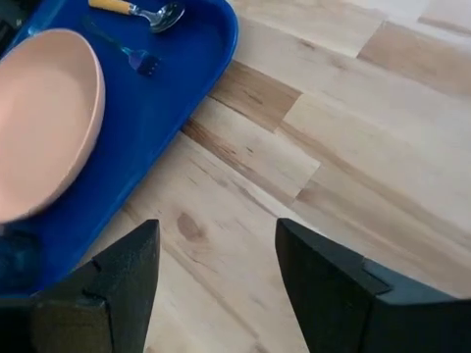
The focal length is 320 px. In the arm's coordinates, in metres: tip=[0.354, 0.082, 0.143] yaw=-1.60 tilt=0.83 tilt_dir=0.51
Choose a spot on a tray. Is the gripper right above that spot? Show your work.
Tray: at (151, 102)
Going straight down, the gripper lands at: (309, 260)
Error right in the image ≈ -0.144 m
Error up in the image ≈ 0.171 m
Image right, in the arm's axes = (cos(yaw), sin(yaw)) = (cos(-1.60), sin(-1.60)) = (-0.029, -1.000)
Image up, in the arm's axes = (-sin(yaw), cos(yaw)) = (1.000, -0.029)
Move = error right × image right + error up × image up = -0.144 × (-0.029, -1.000) + 0.171 × (1.000, -0.029) = (0.175, 0.139) m
New position = tip + move = (0.354, 0.082) + (0.175, 0.139) = (0.529, 0.221) m
Length of the move = √(0.175² + 0.139²) = 0.223 m
Lined up (within 0.02 m)? 0.223 ≥ 0.02, so no
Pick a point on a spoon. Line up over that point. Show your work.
Spoon: at (162, 19)
Going straight down, the gripper lands at: (309, 260)
Error right in the image ≈ -0.128 m
Error up in the image ≈ 0.272 m
Image right, in the arm's axes = (cos(yaw), sin(yaw)) = (cos(-1.60), sin(-1.60)) = (-0.029, -1.000)
Image up, in the arm's axes = (-sin(yaw), cos(yaw)) = (1.000, -0.029)
Move = error right × image right + error up × image up = -0.128 × (-0.029, -1.000) + 0.272 × (1.000, -0.029) = (0.276, 0.120) m
New position = tip + move = (0.354, 0.082) + (0.276, 0.120) = (0.630, 0.202) m
Length of the move = √(0.276² + 0.120²) = 0.301 m
Already lined up (within 0.02 m)? 0.301 ≥ 0.02, so no
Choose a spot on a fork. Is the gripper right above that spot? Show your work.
Fork: at (142, 60)
Going straight down, the gripper lands at: (309, 260)
Error right in the image ≈ -0.153 m
Error up in the image ≈ 0.224 m
Image right, in the arm's axes = (cos(yaw), sin(yaw)) = (cos(-1.60), sin(-1.60)) = (-0.029, -1.000)
Image up, in the arm's axes = (-sin(yaw), cos(yaw)) = (1.000, -0.029)
Move = error right × image right + error up × image up = -0.153 × (-0.029, -1.000) + 0.224 × (1.000, -0.029) = (0.228, 0.147) m
New position = tip + move = (0.354, 0.082) + (0.228, 0.147) = (0.582, 0.229) m
Length of the move = √(0.228² + 0.147²) = 0.271 m
Lined up (within 0.02 m)? 0.271 ≥ 0.02, so no
